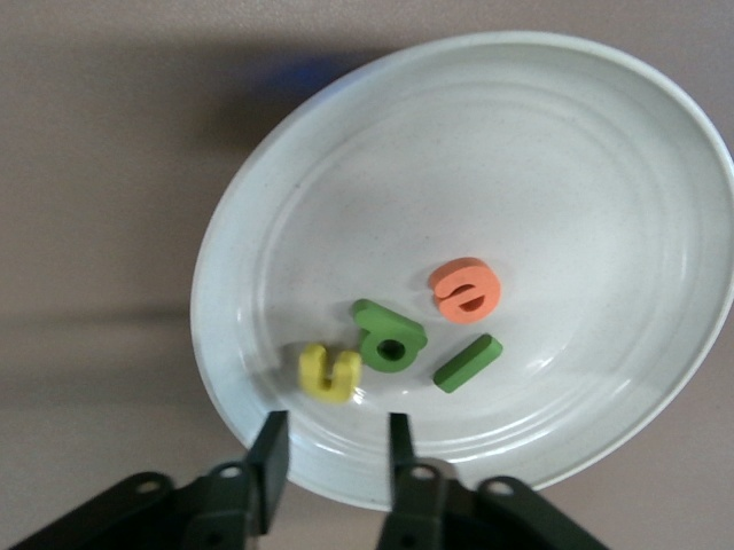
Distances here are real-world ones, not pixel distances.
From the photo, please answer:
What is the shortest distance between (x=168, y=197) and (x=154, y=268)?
3.0cm

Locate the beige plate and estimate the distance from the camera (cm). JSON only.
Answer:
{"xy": [642, 150], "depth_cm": 15.0}

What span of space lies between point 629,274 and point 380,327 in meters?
0.104

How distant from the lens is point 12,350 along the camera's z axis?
17.9 centimetres

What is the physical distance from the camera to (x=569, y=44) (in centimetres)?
11.7

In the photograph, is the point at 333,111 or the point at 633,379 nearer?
the point at 333,111

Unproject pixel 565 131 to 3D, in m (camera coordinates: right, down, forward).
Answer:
(0.067, -0.050, 0.150)

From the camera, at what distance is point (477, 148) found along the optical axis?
15.3cm

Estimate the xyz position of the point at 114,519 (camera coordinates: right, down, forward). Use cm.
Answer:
(-5.7, 5.4, 9.8)

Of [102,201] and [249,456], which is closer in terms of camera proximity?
[249,456]

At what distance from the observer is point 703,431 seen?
23.7 cm

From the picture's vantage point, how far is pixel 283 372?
0.183 m

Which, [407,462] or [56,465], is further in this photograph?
[56,465]

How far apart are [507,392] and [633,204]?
3.80 inches

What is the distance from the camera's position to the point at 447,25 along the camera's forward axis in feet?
0.455

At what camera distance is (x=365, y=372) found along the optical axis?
0.193 meters

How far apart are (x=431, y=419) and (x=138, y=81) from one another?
0.178 meters

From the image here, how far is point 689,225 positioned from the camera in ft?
0.526
